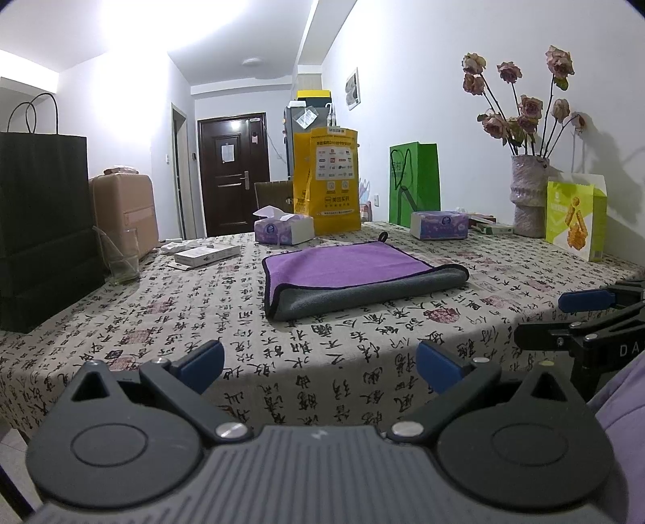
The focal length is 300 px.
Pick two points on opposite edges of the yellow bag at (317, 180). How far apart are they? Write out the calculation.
Physical size ≈ 19.2 cm
Edges: (293, 182), (358, 179)
Size in pixels = √((358 - 293)² + (182 - 179)²) = 65 px
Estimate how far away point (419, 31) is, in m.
1.20
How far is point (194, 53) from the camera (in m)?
2.84
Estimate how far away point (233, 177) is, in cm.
467.4
